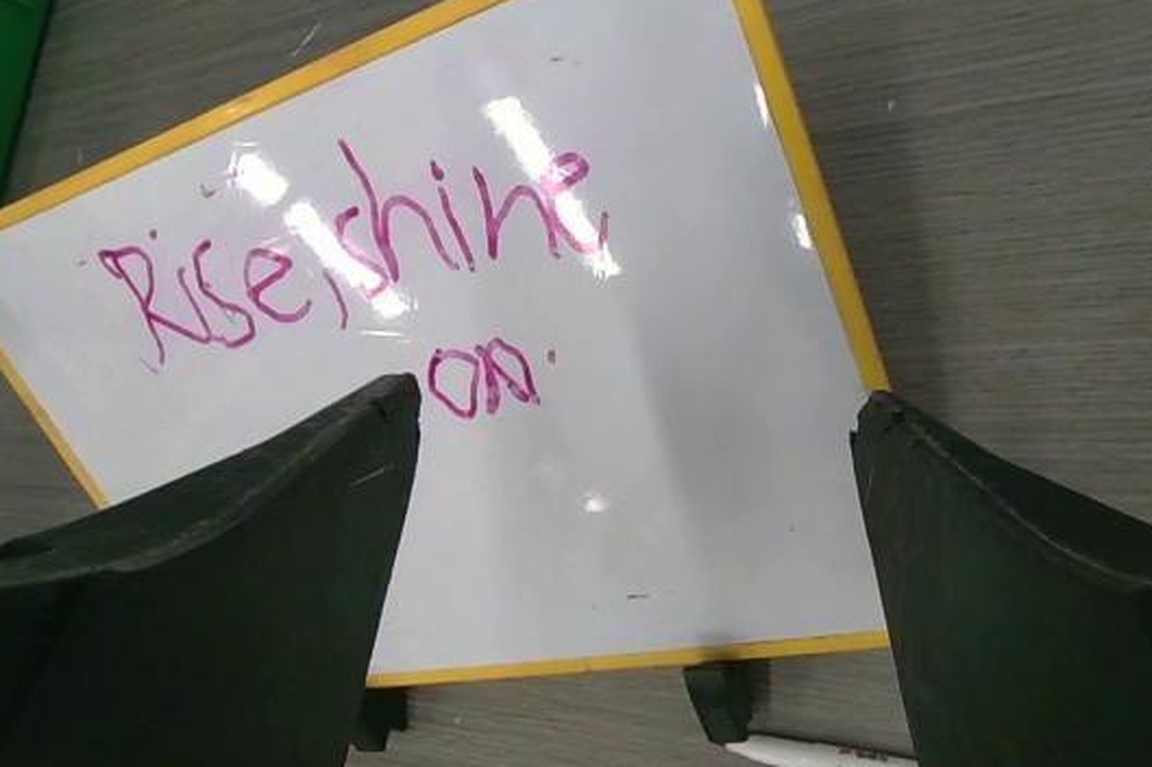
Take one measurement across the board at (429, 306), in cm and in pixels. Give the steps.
Physical size ≈ 21.2 cm
Edges: (316, 61), (597, 668)
Size in the image = sqrt((597 - 316)^2 + (668 - 61)^2) = 669 px
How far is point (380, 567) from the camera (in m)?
0.131
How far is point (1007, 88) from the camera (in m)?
0.290
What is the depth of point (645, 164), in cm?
21.3
